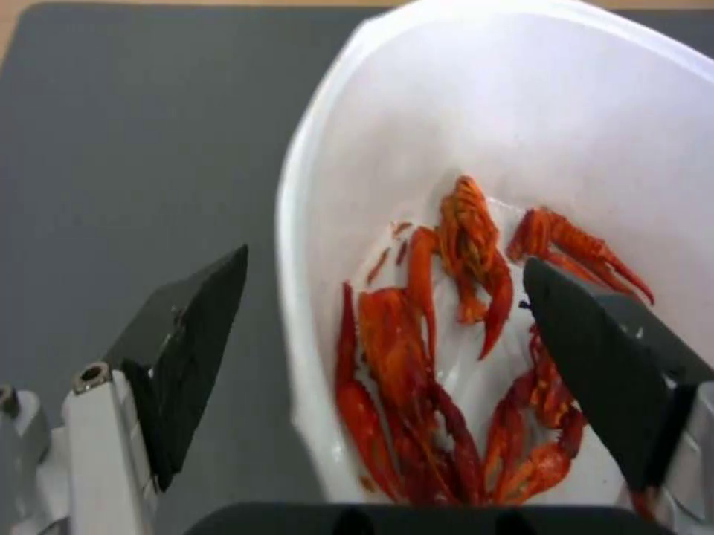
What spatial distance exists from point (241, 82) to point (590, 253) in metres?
0.26

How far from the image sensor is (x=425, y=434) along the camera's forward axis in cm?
15.7

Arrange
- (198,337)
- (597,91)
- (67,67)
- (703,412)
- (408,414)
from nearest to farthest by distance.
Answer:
(703,412)
(198,337)
(408,414)
(597,91)
(67,67)

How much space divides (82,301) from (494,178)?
0.24 metres

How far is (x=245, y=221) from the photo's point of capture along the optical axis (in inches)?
8.93

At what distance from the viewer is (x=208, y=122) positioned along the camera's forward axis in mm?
260

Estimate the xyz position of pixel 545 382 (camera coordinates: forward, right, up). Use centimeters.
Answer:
(16.5, 8.7, -3.9)

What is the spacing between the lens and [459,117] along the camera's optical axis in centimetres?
19.8

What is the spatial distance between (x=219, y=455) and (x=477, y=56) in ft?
0.65

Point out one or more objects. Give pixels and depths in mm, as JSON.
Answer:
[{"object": "shells", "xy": [416, 349], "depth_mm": 165}, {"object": "bowl", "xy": [520, 111], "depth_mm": 200}]

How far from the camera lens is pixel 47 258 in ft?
0.65

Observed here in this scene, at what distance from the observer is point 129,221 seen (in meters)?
0.22

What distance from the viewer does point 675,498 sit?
0.235ft

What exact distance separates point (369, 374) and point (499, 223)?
0.372ft

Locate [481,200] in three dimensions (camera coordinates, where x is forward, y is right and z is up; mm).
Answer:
(203, 71, 29)

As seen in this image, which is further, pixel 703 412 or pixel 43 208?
pixel 43 208

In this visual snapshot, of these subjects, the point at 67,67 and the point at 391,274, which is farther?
the point at 67,67

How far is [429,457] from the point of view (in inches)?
6.04
